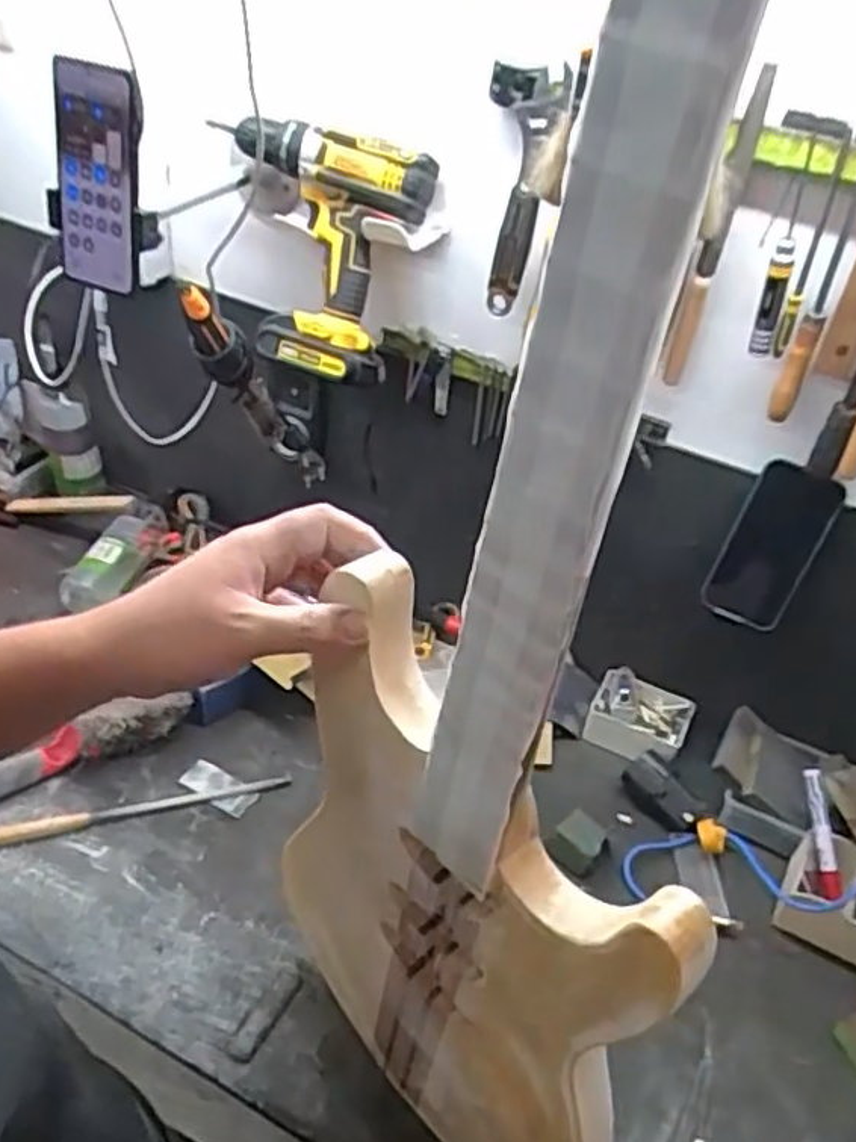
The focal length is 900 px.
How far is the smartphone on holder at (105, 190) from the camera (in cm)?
72.8
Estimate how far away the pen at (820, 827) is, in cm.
86.3
